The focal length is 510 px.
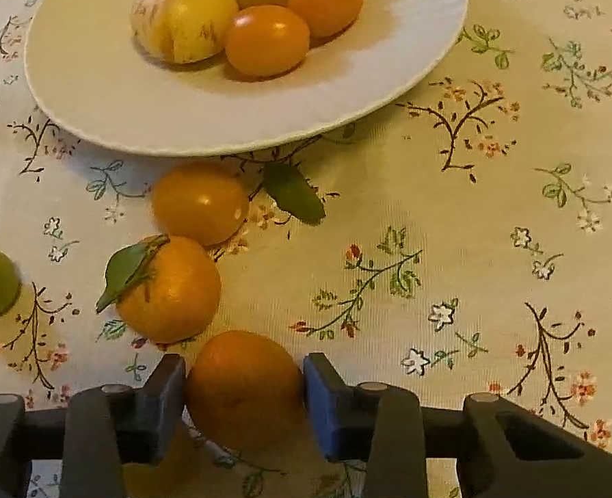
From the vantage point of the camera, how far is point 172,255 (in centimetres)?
16.4

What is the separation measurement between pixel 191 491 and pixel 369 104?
0.474 feet

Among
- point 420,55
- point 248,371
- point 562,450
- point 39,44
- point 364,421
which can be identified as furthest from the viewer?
point 39,44

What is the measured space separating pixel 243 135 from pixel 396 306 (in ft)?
0.258

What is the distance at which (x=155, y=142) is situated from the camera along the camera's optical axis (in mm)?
169

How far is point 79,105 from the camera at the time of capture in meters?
0.188

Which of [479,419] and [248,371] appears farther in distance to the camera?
[248,371]

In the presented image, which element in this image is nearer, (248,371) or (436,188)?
(248,371)

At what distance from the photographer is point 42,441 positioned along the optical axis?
78 mm

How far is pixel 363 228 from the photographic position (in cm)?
19.1

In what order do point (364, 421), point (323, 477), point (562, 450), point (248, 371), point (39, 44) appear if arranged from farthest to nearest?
point (39, 44) → point (323, 477) → point (248, 371) → point (364, 421) → point (562, 450)

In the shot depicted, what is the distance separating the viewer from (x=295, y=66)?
0.697 feet

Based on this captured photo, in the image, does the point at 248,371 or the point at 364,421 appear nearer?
the point at 364,421

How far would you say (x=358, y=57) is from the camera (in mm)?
202

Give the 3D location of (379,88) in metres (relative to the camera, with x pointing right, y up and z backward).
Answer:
(0.027, 0.056, -0.174)

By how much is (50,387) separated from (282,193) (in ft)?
0.396

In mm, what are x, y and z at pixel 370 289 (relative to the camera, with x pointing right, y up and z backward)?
(23, -14, -179)

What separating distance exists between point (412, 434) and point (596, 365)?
11.4cm

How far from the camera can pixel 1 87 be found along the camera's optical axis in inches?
9.47

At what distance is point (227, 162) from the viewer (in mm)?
211

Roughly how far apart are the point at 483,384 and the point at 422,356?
2.3 centimetres

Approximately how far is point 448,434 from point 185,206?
12.5 centimetres

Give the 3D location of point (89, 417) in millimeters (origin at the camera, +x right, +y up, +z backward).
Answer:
(-38, -30, -81)
